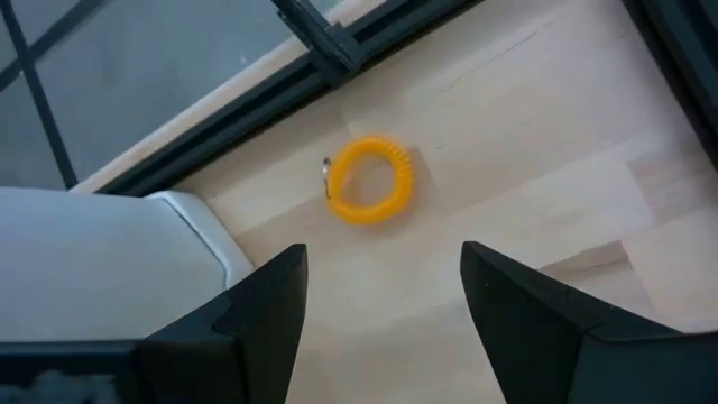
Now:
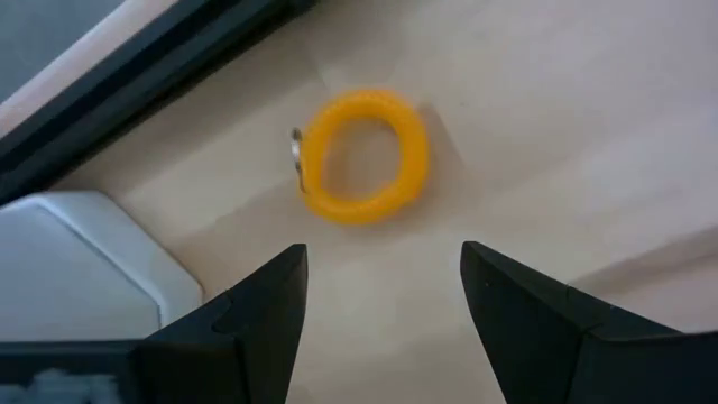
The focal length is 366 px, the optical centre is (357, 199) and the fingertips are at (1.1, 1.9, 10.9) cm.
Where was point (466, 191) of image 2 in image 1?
[441, 206]
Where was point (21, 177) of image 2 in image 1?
[154, 181]
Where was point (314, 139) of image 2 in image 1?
[338, 166]
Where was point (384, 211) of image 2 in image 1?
[381, 216]
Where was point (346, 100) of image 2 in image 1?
[360, 141]
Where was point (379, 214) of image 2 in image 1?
[378, 218]
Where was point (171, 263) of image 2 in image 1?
[235, 247]
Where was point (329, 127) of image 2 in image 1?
[348, 158]
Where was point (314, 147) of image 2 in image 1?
[338, 170]
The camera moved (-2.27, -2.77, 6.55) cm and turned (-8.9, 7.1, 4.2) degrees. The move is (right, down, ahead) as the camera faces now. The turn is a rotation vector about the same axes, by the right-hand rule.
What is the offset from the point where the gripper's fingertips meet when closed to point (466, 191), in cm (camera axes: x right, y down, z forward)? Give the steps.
Match in image 1: (441, 206)
Lens distortion: small
With the camera's turn undone = (441, 206) rotated by (8.9, -7.1, -4.2) degrees = (393, 145)
Shift in x = 393 - 466 = -73 px
Pixels from centre = 393 - 357 = 36 px
Depth = (focal length × move right - pixels from centre × move ahead) / shift = (366 × (-2.27) - 36 × 6.55) / (-73) = (-830.82 - 235.8) / (-73) = -1066.62 / (-73) = 14.6 cm
Right of the camera = (x - centre x) × depth / focal length = (466 - 357) × 14.6 / 366 = 4.3 cm
Down from the camera = (y - centre y) × depth / focal length = (191 - 199) × 14.6 / 366 = -0.3 cm
Offset = (right, down, depth) - fingertips = (4.3, -0.3, 14.6) - (1.1, 1.9, 10.9) = (3.2, -2.2, 3.7) cm
If I closed now, would that point be between the fingertips? no
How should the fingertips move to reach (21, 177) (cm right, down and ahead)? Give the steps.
Match in image 1: (154, 181)
Lens distortion: small
With the camera's turn undone = (154, 181) rotated by (8.9, -7.1, -4.2) degrees = (82, 138)
Shift in x = 82 - 21 = 61 px
Pixels from centre = 82 - 357 = -275 px
Depth = (focal length × move right - pixels from centre × move ahead) / shift = (366 × (-2.27) - (-275) × 6.55) / 61 = (-830.82 - (-1801.25)) / 61 = 970.43 / 61 = 15.9 cm
Right of the camera ≈ -14.8 cm
Down from the camera ≈ -1.0 cm
Offset = (right, down, depth) - fingertips = (-14.8, -1.0, 15.9) - (1.1, 1.9, 10.9) = (-15.9, -2.9, 5.0) cm
If I closed now, would that point be between the fingertips? no
